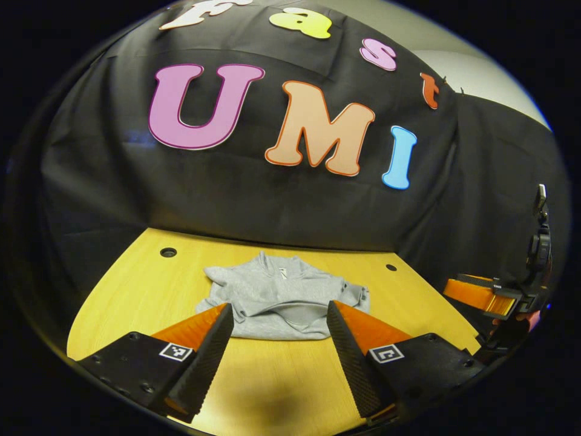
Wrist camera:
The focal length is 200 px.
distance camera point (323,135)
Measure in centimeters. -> 51.3
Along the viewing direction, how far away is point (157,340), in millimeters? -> 62
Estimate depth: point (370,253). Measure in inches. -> 30.5
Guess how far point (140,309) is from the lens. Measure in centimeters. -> 25.4
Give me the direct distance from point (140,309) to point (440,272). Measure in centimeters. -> 119.8
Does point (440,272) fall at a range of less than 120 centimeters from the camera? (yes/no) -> yes
